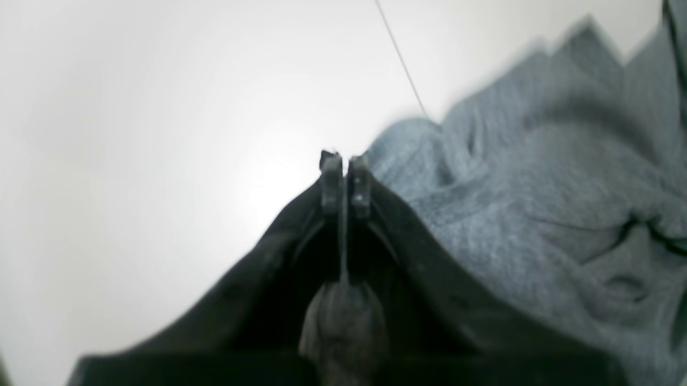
Less than 40cm between the lens and the spot at (x=467, y=26)?
[A] No
[B] Yes
-> B
How far away from the viewer does the spot at (x=167, y=19) sit?
[A] 10.4cm
[B] 17.9cm
[C] 6.1cm
-> B
Is distance camera to the spot at (x=144, y=49) smaller than 30cm?
[A] Yes
[B] No
-> A
please estimate depth for the spot at (x=457, y=116)
[A] 19.5cm
[B] 10.6cm
-> A
What's the camera's distance to the spot at (x=279, y=88)?
[A] 18.4cm
[B] 10.0cm
-> A
Determine whether the spot at (x=264, y=22) is located at a distance greater than 11cm from the camera.
[A] No
[B] Yes
-> B
Estimate the camera's range to the spot at (x=285, y=62).
[A] 18.6cm
[B] 5.8cm
[C] 33.5cm
[D] 10.4cm
-> A
How much is the distance from the spot at (x=285, y=62) to the spot at (x=144, y=49)?
[A] 8.4cm
[B] 4.0cm
-> A
